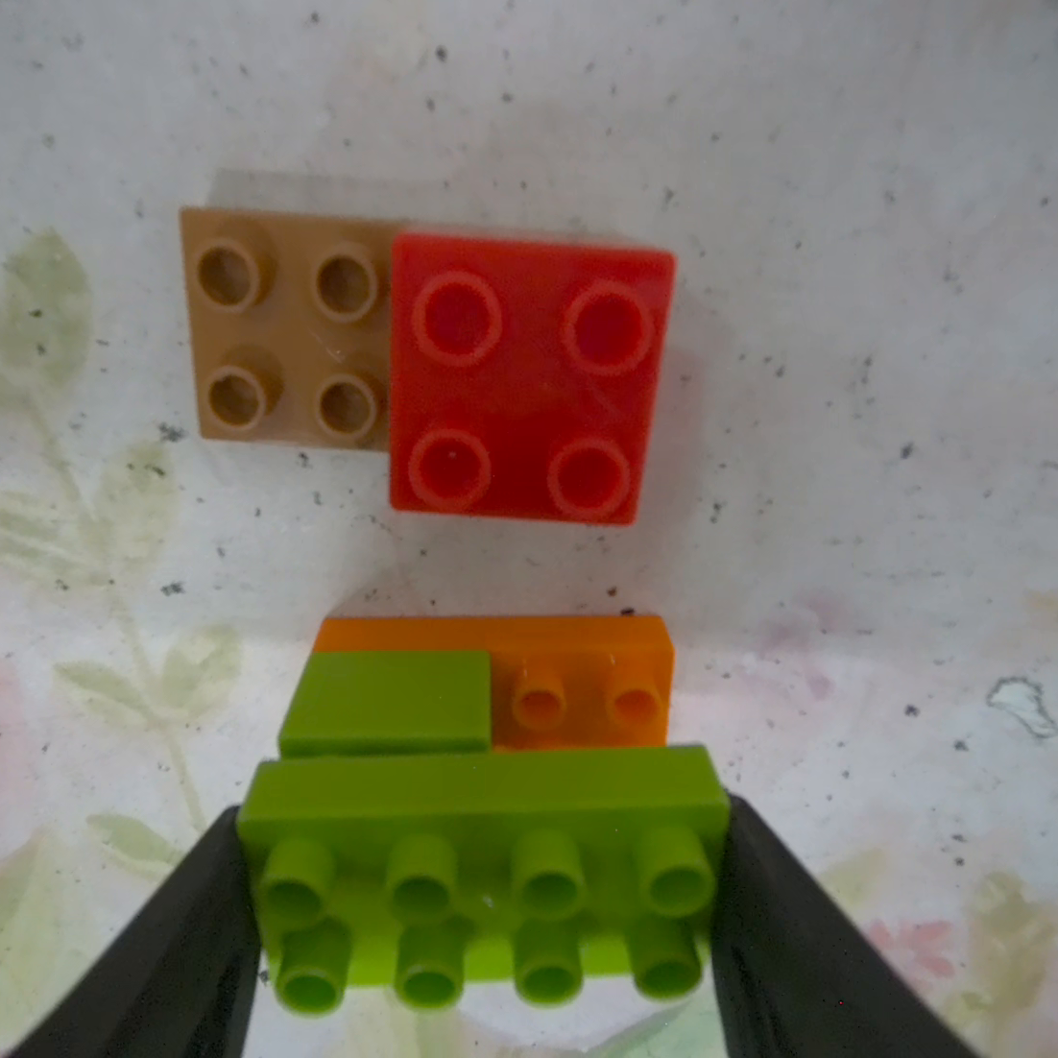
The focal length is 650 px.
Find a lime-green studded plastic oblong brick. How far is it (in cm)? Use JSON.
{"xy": [532, 863], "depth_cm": 8.0}
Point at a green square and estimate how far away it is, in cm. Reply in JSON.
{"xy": [404, 700], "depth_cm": 10.1}
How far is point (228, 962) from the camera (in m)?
0.068
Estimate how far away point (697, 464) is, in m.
0.110
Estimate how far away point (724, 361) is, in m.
0.104
